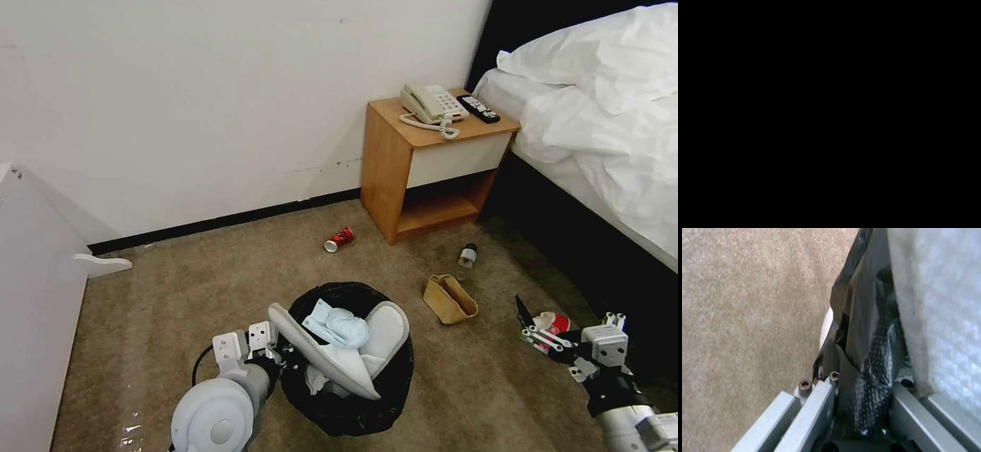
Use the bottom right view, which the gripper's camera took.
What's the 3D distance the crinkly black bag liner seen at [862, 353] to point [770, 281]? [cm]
about 36.8 centimetres
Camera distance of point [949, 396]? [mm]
about 79 millimetres
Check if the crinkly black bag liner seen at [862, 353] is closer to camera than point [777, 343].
yep
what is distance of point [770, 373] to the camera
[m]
about 0.340 metres
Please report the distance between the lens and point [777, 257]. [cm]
about 40.0 centimetres
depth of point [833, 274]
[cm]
about 45.6 centimetres
